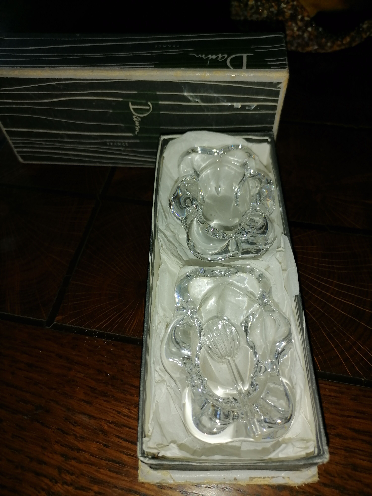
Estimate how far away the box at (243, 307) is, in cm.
23.8
